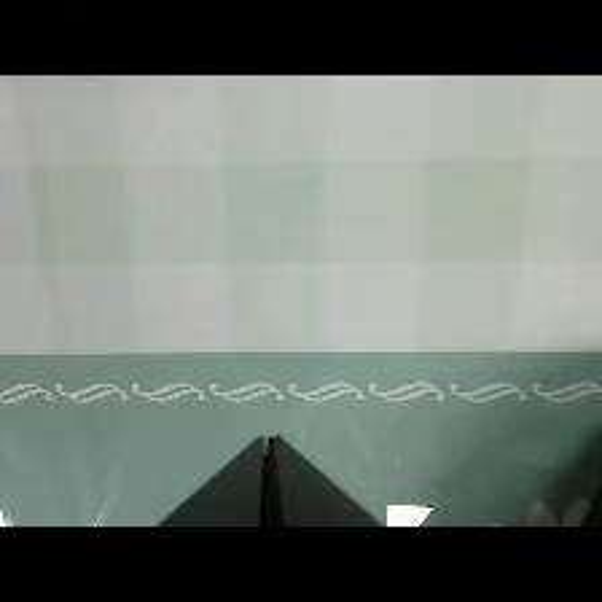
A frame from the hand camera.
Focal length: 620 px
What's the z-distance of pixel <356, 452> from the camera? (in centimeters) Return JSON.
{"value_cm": 29.9}
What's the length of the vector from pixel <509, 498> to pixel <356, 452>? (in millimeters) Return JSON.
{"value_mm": 79}
